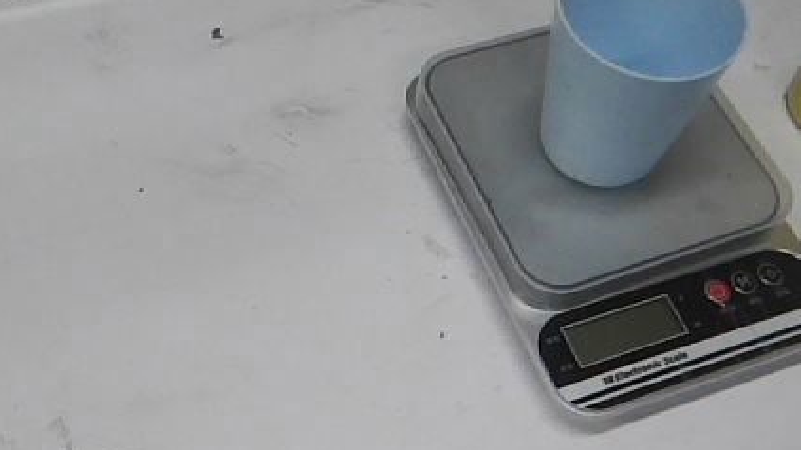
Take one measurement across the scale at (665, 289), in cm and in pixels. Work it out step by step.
Real size ~ 14.6 cm
Opposite edges: (491, 271), (754, 139)
Size in the image = sqrt((754 - 491)**2 + (271 - 139)**2) = 294 px
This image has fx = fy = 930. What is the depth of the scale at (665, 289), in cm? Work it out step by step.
Distance = focal length * real size / size in the image = 930 * 14.6 / 294 = 46.2 cm
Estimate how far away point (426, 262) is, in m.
0.446
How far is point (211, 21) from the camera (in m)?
0.511
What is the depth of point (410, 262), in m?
0.446
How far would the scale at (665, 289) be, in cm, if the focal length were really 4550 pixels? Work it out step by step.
Distance = focal length * real size / size in the image = 4550 * 14.6 / 294 = 226.0 cm
